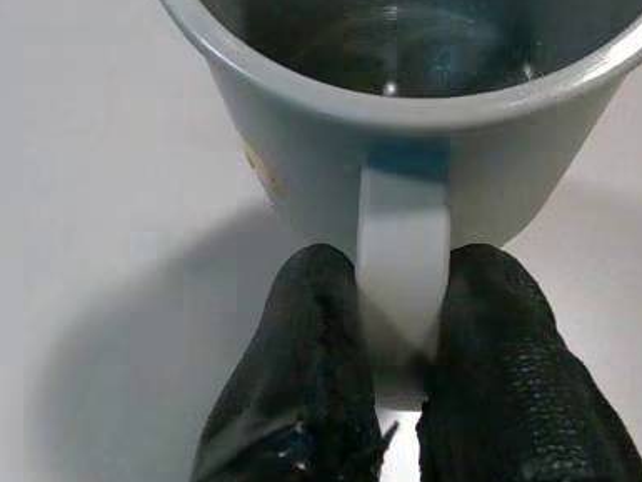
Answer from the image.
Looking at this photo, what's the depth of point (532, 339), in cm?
6.9
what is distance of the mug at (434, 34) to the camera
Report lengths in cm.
16.3
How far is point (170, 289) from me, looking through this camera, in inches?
7.3
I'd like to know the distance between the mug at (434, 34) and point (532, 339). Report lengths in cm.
11.3
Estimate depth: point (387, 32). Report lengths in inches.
6.5
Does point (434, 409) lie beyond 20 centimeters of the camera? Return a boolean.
false
